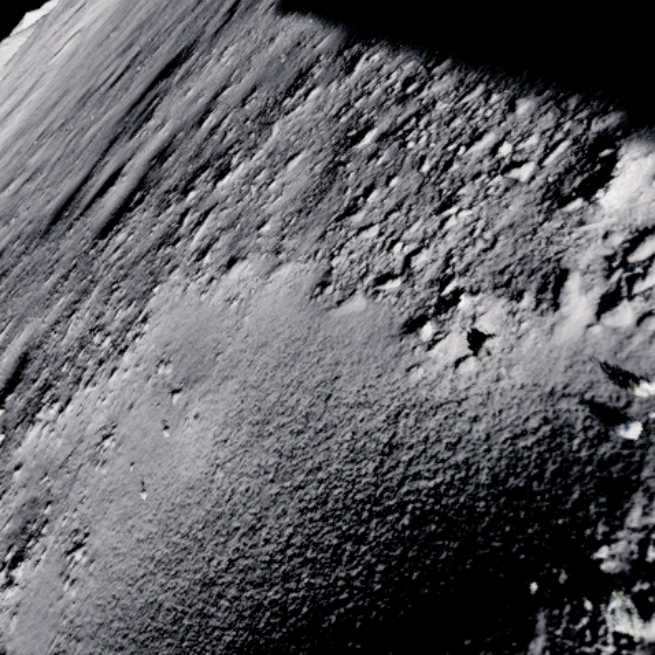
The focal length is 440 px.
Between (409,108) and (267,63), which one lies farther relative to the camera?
(267,63)

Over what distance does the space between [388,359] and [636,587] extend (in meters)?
0.55

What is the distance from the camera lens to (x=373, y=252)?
115 cm

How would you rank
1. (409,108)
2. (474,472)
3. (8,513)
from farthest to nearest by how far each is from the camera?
(8,513) → (409,108) → (474,472)

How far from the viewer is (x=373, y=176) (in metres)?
1.34

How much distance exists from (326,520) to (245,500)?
251 mm

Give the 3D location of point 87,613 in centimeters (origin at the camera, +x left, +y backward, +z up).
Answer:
(68, -120, -81)

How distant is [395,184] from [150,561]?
1221mm

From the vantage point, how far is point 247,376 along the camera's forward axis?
124cm

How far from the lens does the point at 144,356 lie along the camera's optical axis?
1712 mm

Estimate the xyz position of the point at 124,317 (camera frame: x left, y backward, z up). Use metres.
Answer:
(0.94, -2.03, 0.04)

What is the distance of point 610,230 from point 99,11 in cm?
2454

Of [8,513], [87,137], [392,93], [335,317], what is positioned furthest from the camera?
[87,137]

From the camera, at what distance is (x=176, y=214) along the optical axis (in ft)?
7.61

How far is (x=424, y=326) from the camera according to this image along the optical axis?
0.94m

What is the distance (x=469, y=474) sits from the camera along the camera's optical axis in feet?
2.41

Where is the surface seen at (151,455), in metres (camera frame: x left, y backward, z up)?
(0.55, -1.36, -0.41)

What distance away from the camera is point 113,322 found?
2.09m

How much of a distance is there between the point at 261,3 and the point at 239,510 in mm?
4091

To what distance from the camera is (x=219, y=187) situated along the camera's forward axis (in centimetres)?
212

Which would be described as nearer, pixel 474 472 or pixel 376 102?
pixel 474 472

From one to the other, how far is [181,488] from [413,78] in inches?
58.3

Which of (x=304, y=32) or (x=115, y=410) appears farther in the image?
(x=304, y=32)
